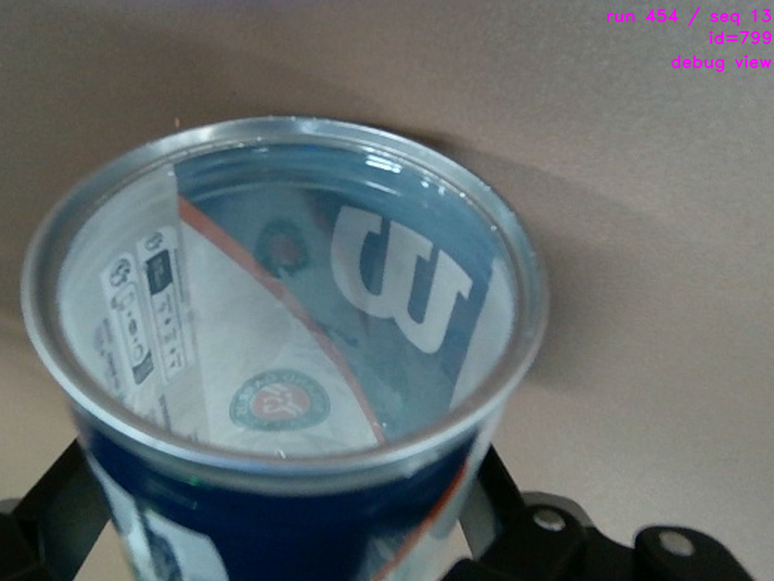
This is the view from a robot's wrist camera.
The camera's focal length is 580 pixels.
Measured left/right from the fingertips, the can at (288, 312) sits 0.2cm to the right.
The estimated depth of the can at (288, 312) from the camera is 14.3cm.
